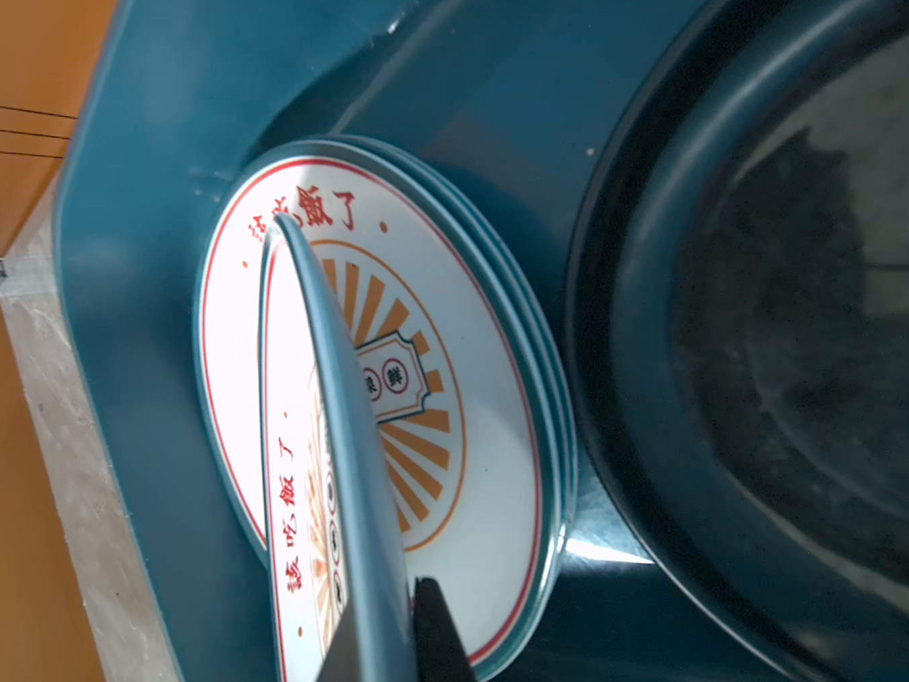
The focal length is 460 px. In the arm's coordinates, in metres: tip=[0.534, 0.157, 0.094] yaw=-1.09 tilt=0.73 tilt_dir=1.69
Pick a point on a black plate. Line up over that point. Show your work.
Black plate: at (813, 370)
Where the gripper would land: (484, 510)
Gap right in the image ≈ 0.061 m
Gap up in the image ≈ 0.044 m
Image right, in the arm's axes = (cos(yaw), sin(yaw)) = (cos(-1.09), sin(-1.09)) = (0.462, -0.887)
Image up, in the arm's axes = (-sin(yaw), cos(yaw)) = (0.887, 0.462)
Move = gap right × image right + gap up × image up = 0.061 × (0.462, -0.887) + 0.044 × (0.887, 0.462) = (0.067, -0.034) m
New position = tip + move = (0.534, 0.157) + (0.067, -0.034) = (0.601, 0.123) m
Distance to move = √(0.067² + (-0.034)²) = 0.075 m
Lined up before the move (within 0.02 m)? 0.075 ≥ 0.02, so no
